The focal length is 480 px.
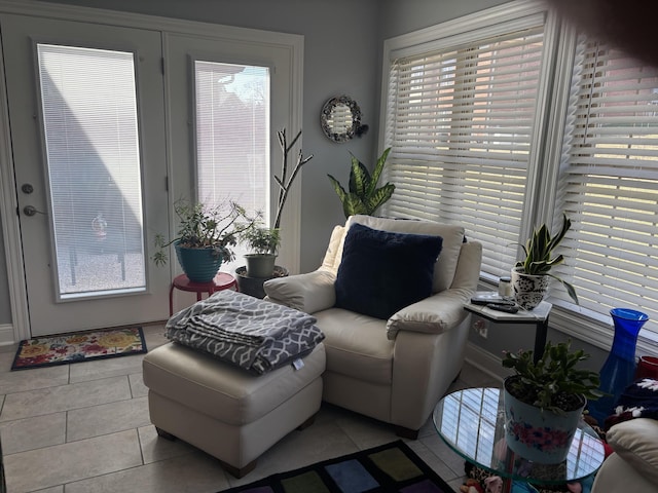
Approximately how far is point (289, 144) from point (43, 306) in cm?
199

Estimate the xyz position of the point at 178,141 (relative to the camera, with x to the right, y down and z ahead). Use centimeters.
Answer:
(-102, -71, 324)

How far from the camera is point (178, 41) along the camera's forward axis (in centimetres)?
311

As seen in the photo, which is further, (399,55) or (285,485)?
(399,55)

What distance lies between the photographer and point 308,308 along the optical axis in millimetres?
2533

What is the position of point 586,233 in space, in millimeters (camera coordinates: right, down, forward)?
(1287, -64, 2387)

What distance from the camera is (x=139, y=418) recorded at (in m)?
2.31

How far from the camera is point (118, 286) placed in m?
3.26

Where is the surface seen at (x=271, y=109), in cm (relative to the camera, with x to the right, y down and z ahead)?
(-41, -99, 344)

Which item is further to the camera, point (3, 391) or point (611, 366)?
point (3, 391)

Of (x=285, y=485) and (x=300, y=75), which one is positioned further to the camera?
(x=300, y=75)

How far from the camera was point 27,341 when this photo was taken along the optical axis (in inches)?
120

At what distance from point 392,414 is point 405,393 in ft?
0.44

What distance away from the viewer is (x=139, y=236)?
3246 millimetres

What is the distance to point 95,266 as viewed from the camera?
3.16m

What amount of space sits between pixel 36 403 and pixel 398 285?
1.92m

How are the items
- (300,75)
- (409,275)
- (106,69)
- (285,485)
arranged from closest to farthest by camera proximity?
(285,485), (409,275), (106,69), (300,75)

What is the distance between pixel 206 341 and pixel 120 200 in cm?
158

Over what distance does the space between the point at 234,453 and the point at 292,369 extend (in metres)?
0.39

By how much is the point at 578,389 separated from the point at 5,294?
316cm

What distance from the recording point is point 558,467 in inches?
57.2

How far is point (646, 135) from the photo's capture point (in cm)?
211

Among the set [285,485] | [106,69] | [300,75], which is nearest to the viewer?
[285,485]
